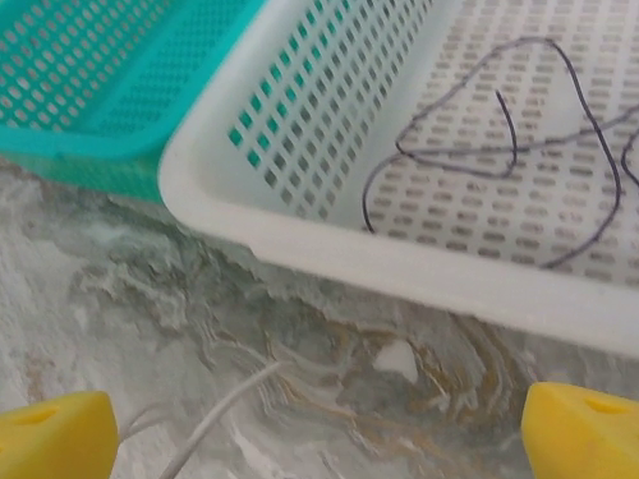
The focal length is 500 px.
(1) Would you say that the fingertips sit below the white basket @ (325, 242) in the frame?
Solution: Yes.
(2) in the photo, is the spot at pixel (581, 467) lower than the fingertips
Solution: Yes.
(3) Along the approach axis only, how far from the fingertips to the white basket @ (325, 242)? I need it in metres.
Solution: Looks like 0.067 m.
